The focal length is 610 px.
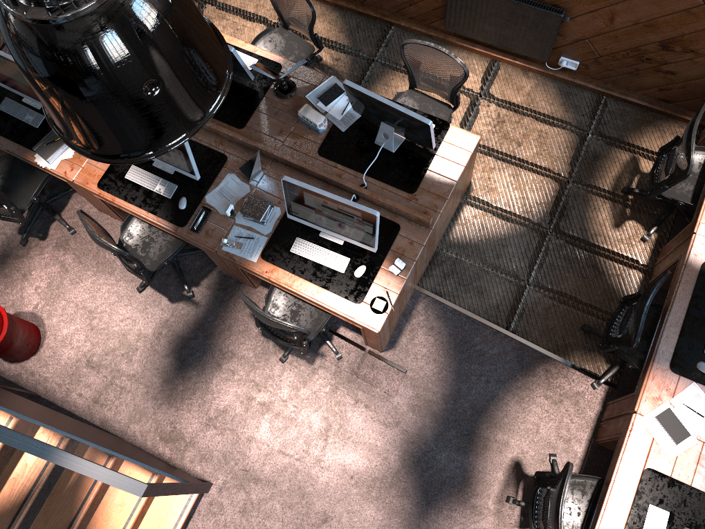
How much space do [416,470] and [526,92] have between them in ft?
11.5

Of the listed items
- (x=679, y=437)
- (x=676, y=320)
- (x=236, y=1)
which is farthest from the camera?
(x=236, y=1)

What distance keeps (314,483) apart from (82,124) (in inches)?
156

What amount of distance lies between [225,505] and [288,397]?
932mm

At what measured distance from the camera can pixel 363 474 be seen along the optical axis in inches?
184

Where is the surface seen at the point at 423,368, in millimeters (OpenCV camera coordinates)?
(564, 835, 4906)

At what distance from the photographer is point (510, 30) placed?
536 cm

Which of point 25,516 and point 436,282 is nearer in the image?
point 25,516

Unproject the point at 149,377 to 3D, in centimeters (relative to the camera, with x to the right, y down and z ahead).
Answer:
(-168, 93, 507)

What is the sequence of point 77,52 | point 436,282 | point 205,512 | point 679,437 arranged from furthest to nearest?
1. point 436,282
2. point 205,512
3. point 679,437
4. point 77,52

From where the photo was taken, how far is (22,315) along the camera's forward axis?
5.34 meters

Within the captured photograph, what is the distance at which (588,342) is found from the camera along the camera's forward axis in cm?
488

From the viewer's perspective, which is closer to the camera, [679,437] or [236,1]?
[679,437]

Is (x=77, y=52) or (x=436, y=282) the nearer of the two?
(x=77, y=52)

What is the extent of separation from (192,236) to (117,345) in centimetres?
130

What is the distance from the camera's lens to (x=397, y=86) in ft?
19.1

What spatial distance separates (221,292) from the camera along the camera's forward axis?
526 cm

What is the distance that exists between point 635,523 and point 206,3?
235 inches

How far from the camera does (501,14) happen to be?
525 centimetres

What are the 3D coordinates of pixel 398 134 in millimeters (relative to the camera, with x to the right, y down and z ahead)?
(345, -983, 4634)

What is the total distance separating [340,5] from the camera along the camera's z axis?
6129 millimetres

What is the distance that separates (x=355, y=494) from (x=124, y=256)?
254 cm

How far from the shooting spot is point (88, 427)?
4.66 meters
